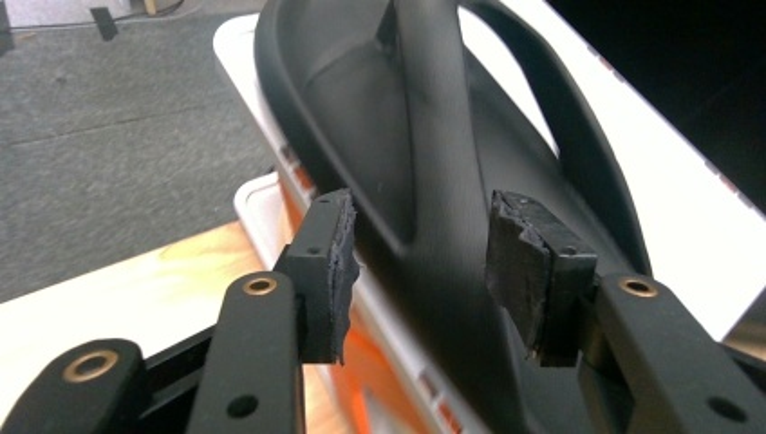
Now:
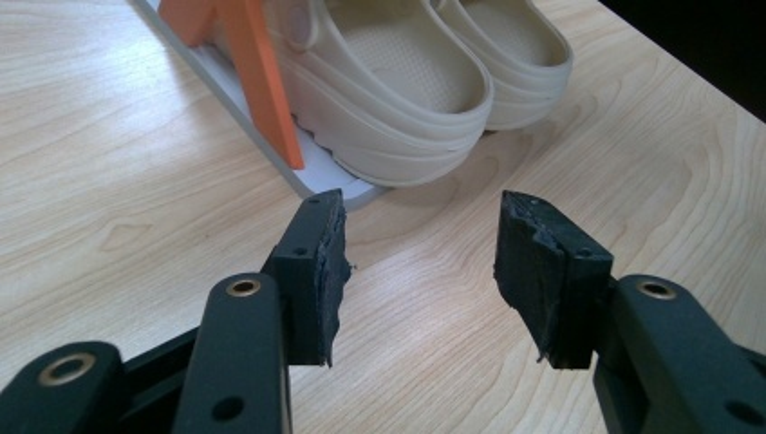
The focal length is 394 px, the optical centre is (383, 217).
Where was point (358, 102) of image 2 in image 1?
out of view
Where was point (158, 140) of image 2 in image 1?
hidden
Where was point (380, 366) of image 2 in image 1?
out of view
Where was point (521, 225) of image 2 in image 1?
on the gripper
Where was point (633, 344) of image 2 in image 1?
on the gripper
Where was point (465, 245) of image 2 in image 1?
out of view
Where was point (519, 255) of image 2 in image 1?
on the gripper
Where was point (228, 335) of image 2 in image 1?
on the gripper
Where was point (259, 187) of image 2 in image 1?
out of view
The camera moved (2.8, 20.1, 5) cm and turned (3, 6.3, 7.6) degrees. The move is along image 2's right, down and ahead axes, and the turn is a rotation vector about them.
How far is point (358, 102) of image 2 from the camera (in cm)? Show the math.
In image 1: out of view, so can't triangulate
Estimated depth ≈ 18.6 cm
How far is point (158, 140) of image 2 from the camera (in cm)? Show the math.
In image 1: hidden, so can't triangulate
Estimated depth ≈ 20.7 cm
